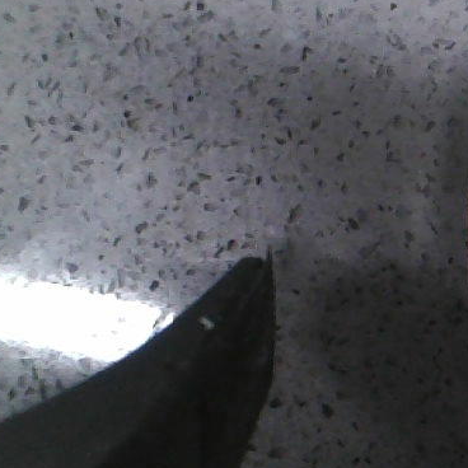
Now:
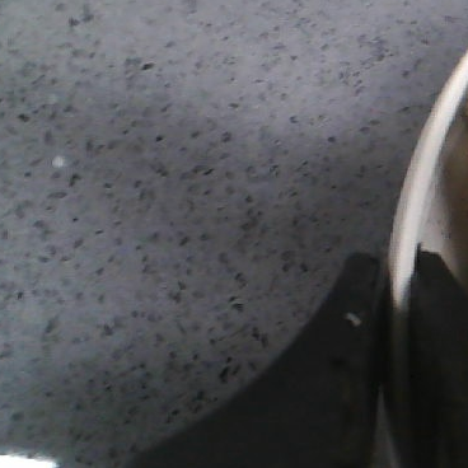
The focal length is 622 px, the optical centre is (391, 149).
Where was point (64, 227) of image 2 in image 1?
[298, 105]
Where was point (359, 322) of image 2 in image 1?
on the gripper
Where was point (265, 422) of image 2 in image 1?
on the gripper
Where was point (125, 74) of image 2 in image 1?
out of view
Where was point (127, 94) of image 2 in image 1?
out of view
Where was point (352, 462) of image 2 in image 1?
on the gripper
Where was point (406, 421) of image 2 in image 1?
on the gripper
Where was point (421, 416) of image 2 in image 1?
on the gripper
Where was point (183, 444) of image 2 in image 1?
on the gripper
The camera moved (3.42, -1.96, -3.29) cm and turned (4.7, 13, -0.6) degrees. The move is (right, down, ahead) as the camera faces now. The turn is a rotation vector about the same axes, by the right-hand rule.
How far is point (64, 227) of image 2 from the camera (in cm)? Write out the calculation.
Match in image 1: (298, 105)
Lens distortion: small
Without the rotation = (298, 105) rotated by (-4.7, -13, 0.6) degrees = (147, 153)
Disparity in x = 147 - 64 = 83 px
Pixels from centre = 147 - 391 = -244 px
Depth = (focal length * move right - pixels from centre * move ahead) / disparity = (622 * 3.42 - (-244) * (-3.29)) / 83 = (2127.24 - 802.76) / 83 = 1324.48 / 83 = 16.0 cm
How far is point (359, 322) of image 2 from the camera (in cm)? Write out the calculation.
Match in image 1: it moves with the camera, so can't triangulate
Estimated depth ≈ 9.3 cm
